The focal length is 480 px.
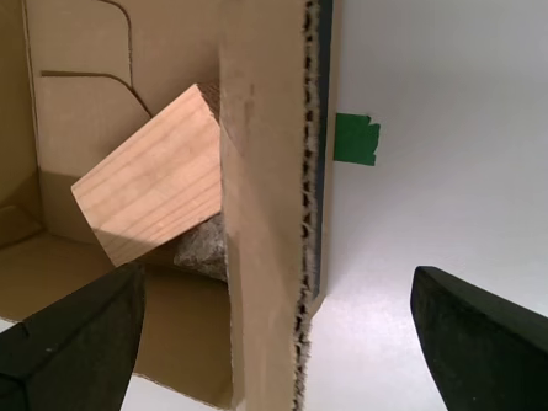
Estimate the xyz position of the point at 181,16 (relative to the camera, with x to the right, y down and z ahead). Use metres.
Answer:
(-0.055, -0.113, 0.281)

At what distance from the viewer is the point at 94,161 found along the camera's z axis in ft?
1.10

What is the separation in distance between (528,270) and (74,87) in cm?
30.1

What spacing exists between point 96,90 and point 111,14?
51 millimetres

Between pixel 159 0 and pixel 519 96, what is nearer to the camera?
pixel 519 96

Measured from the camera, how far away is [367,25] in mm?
249

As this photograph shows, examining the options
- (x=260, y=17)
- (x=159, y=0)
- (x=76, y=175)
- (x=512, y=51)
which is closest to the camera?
(x=260, y=17)

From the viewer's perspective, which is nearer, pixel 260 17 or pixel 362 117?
pixel 260 17

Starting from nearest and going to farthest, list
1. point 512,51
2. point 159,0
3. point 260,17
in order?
point 260,17 → point 512,51 → point 159,0

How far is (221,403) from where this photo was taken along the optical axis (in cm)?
20.5

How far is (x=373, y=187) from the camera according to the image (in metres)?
0.27

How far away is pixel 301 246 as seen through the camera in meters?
0.10

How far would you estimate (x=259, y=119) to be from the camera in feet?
0.39

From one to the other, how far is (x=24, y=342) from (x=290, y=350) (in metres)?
0.06

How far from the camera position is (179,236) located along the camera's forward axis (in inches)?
11.94

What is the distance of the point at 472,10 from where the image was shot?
22.8cm

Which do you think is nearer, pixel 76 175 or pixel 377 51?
pixel 377 51

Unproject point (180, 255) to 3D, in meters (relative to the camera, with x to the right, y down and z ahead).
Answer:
(-0.059, 0.032, 0.299)

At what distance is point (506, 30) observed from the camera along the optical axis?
224 millimetres

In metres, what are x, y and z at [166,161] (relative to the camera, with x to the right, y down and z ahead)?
(-0.059, -0.024, 0.261)

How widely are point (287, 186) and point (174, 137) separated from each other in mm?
166

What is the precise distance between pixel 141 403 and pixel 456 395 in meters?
0.36

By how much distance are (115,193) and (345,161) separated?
0.14 meters
